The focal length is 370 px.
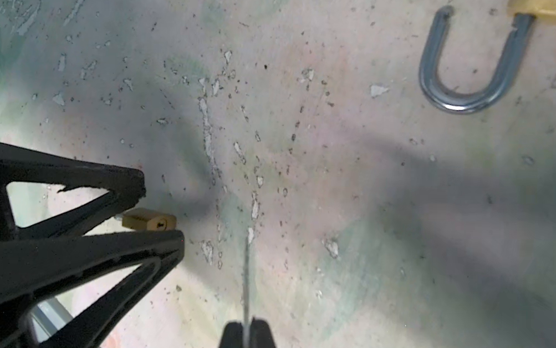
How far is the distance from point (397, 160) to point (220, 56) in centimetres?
9.8

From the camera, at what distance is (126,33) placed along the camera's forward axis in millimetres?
220

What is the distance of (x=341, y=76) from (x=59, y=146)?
0.21 metres

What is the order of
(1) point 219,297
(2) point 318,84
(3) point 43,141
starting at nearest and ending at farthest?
1. (2) point 318,84
2. (1) point 219,297
3. (3) point 43,141

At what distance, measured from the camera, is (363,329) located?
0.519 ft

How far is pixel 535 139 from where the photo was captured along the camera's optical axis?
0.13 m

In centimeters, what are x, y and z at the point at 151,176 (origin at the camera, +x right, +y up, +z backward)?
(-7.4, -0.1, -21.2)

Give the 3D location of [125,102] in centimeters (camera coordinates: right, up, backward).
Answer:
(-9.5, 4.1, -22.2)

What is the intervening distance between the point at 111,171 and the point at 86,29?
0.13 m

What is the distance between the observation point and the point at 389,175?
150 millimetres

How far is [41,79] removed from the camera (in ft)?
0.88

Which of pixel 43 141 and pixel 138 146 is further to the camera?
pixel 43 141

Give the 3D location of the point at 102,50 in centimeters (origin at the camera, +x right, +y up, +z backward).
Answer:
(-11.6, 7.6, -23.2)

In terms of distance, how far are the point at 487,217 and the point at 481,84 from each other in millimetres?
42

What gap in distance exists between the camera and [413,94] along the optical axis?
0.14 meters

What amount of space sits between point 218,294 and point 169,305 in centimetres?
3.4

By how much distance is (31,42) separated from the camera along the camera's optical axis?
0.902 feet

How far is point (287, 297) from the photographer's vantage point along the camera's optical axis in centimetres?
17.3

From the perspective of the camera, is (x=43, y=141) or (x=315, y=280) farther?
(x=43, y=141)

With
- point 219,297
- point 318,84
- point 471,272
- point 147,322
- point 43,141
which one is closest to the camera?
point 471,272

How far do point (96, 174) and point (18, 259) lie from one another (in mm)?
65

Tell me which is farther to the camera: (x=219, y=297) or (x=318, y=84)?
(x=219, y=297)

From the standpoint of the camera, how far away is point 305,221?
168mm
